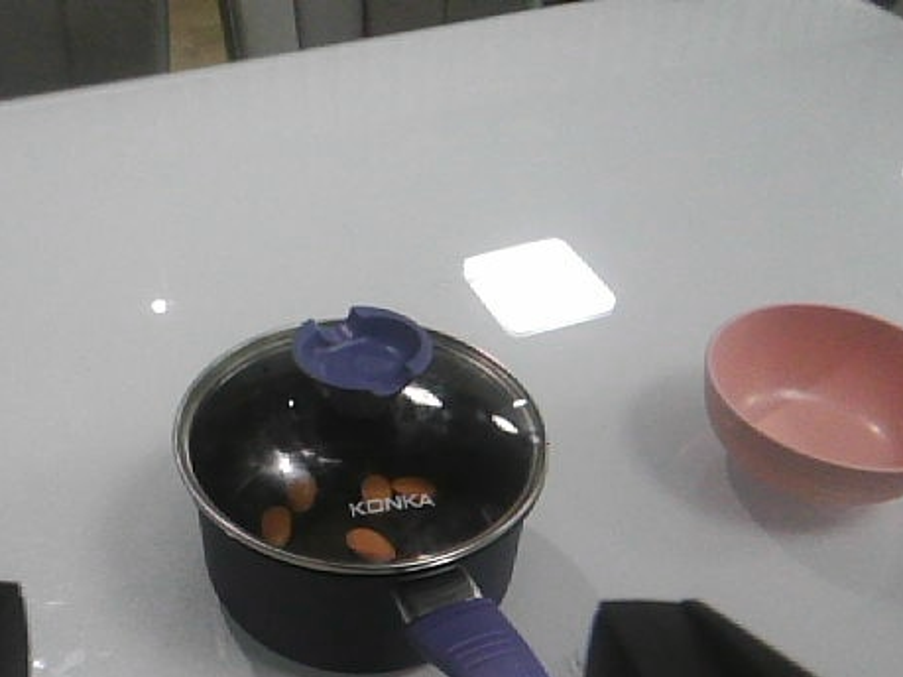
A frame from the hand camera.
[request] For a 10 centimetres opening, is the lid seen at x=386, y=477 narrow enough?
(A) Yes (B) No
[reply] B
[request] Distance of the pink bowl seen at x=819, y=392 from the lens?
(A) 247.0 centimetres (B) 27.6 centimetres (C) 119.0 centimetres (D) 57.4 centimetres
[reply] D
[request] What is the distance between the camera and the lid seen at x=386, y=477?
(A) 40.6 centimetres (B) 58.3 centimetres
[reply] A
